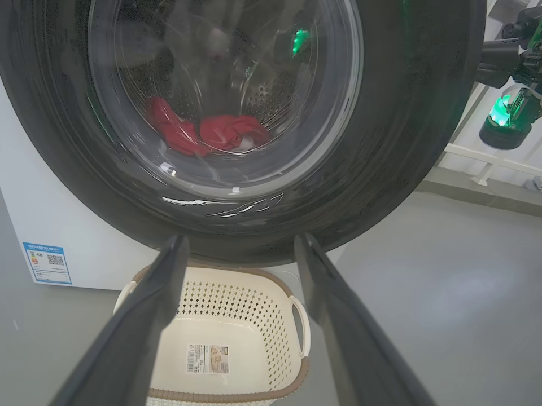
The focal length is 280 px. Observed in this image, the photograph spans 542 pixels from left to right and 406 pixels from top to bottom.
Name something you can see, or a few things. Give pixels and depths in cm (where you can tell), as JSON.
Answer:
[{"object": "door", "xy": [405, 140]}, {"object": "basket", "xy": [224, 316], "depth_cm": 55.8}]

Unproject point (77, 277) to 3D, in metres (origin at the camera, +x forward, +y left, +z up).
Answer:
(0.482, 0.371, -0.143)

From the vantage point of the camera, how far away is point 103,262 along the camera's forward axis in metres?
0.471

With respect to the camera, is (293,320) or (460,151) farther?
(460,151)

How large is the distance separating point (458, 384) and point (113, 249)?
2.774 feet

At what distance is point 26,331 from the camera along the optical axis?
1.316ft

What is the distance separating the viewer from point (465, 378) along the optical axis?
2.280 feet

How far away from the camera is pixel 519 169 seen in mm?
1543

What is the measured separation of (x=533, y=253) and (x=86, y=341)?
6.208 feet

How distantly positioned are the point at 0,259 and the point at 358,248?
986 millimetres

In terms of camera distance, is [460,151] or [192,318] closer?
[192,318]

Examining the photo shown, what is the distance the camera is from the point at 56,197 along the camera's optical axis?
1.248 ft

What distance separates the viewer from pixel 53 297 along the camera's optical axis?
46.2 centimetres

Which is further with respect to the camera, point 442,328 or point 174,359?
point 442,328

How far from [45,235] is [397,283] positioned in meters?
0.950

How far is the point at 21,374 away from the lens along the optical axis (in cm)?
35.4

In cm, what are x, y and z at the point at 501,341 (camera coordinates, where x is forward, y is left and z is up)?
(85.7, -70.4, -42.5)

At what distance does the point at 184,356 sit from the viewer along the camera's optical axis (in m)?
0.475
